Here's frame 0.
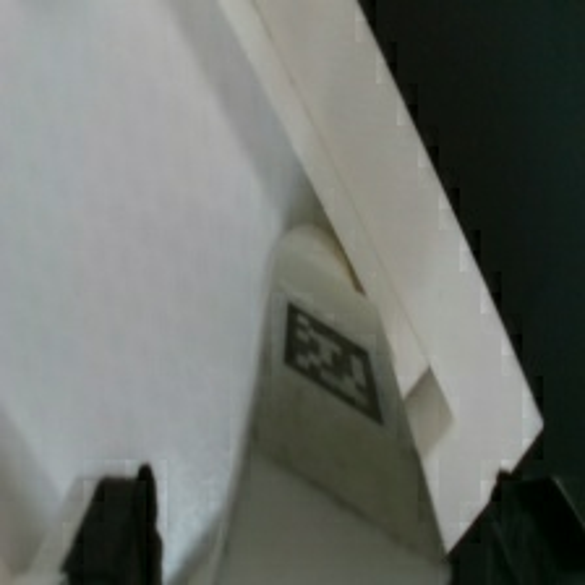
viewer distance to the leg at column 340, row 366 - 4 inches
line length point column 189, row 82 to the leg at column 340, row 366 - 3 inches
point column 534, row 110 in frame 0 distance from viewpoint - 5 inches
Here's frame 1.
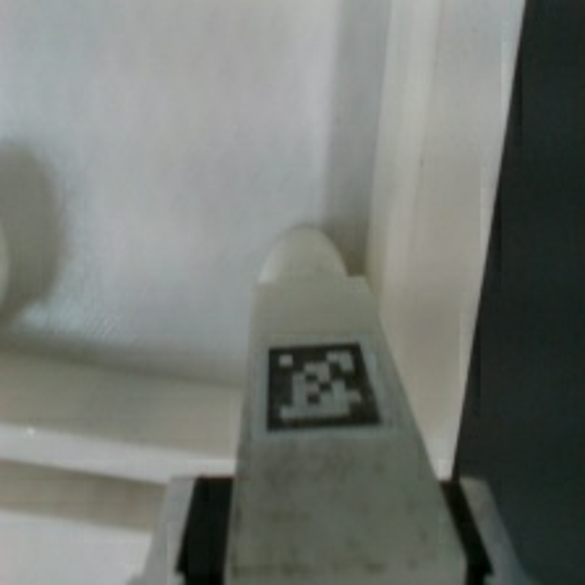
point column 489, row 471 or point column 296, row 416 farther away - point column 489, row 471
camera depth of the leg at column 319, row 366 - 3 inches
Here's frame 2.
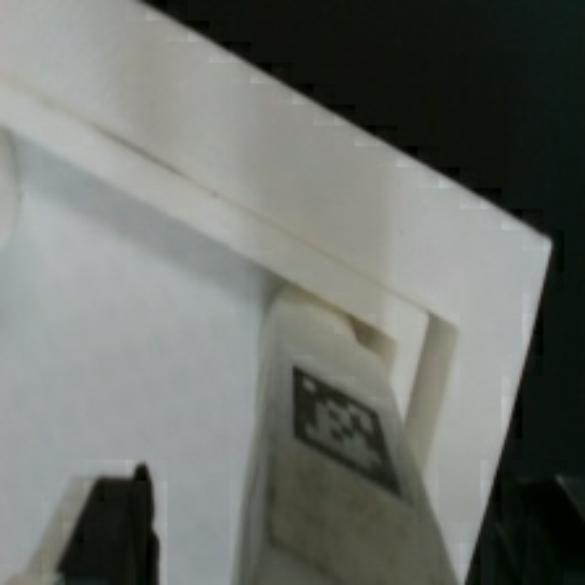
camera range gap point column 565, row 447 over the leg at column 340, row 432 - 3 inches
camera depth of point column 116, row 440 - 6 inches
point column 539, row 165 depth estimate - 5 inches
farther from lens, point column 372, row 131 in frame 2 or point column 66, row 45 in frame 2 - point column 372, row 131 in frame 2
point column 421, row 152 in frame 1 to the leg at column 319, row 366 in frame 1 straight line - 2 inches
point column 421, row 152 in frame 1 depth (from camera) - 4 inches
